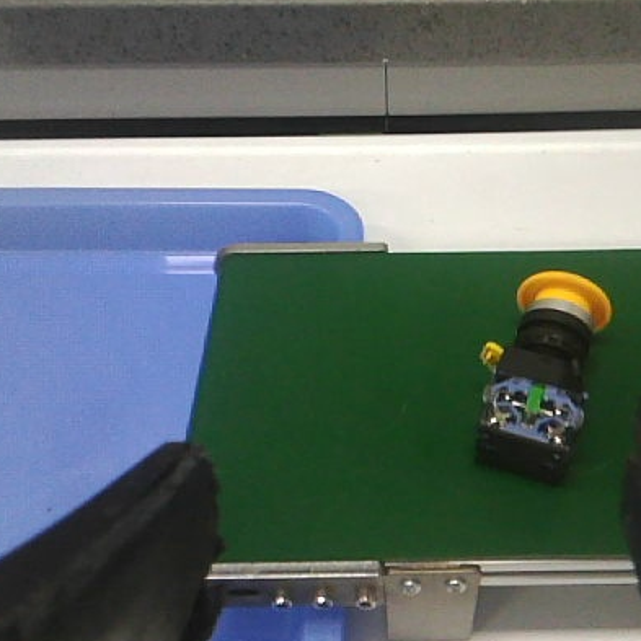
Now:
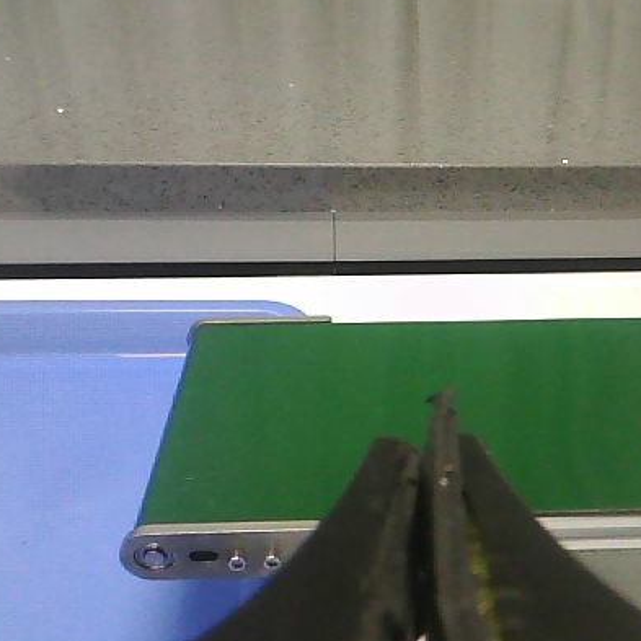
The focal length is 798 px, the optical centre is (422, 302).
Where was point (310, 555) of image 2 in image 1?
on the gripper
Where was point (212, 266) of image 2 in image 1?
[242, 123]
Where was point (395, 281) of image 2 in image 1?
[460, 143]
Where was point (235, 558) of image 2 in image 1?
[281, 600]
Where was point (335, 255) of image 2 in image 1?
[387, 109]
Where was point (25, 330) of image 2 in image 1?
[29, 225]
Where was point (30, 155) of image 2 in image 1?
out of view
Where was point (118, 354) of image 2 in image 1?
[139, 253]
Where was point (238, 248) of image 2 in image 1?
[271, 102]
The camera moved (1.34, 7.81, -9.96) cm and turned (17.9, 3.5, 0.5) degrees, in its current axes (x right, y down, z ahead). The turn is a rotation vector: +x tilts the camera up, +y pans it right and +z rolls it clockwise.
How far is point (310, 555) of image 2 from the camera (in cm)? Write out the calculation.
Same point in image 1: it moves with the camera, so can't triangulate
Depth by eye ≈ 8.4 cm
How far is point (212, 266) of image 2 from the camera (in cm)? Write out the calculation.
Same point in image 1: (242, 123)
Lens distortion: small
Corrected for the turn = (242, 123) rotated by (-17.9, -3.5, -0.5) degrees = (193, 376)
Shift in y = 376 - 266 = 110 px
Pixels from centre = 376 - 302 = 74 px
Depth = (focal length · move down - pixels from centre · move ahead) / shift = (798 · 7.81 - 74 · (-9.96)) / 110 = (6232.38 - (-737.04)) / 110 = 6969.42 / 110 = 63.4 cm
